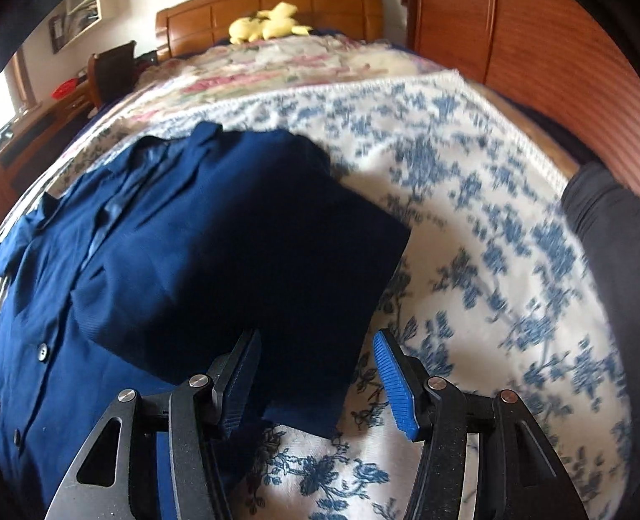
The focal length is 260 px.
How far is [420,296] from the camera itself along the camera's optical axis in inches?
6.38

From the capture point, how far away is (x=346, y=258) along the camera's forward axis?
0.459ft

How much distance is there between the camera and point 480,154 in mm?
255

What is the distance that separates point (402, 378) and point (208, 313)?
0.084m

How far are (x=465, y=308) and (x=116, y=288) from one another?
8.13 inches

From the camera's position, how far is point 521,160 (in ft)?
0.773

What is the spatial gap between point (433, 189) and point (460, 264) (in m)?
0.090

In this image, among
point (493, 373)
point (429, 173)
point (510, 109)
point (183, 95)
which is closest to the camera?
point (493, 373)

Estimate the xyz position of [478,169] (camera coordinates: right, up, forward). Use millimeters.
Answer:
(183, 106, 243)

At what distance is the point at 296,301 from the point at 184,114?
533mm

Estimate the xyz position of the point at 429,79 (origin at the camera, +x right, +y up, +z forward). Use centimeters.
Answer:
(22.0, 36.2, 38.5)

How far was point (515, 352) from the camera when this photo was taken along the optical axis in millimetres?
125

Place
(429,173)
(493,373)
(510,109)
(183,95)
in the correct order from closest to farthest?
1. (493,373)
2. (429,173)
3. (510,109)
4. (183,95)

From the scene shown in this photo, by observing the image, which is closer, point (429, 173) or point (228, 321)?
point (228, 321)

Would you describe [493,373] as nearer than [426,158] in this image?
Yes

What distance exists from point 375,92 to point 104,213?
479 mm

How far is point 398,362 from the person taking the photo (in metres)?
0.090

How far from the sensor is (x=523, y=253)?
0.556ft

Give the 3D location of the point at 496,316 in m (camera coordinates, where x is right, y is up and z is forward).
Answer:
(0.123, -0.038, 0.144)

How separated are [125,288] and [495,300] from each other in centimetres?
22.6

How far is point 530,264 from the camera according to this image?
162 millimetres

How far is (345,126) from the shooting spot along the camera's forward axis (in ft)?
1.029
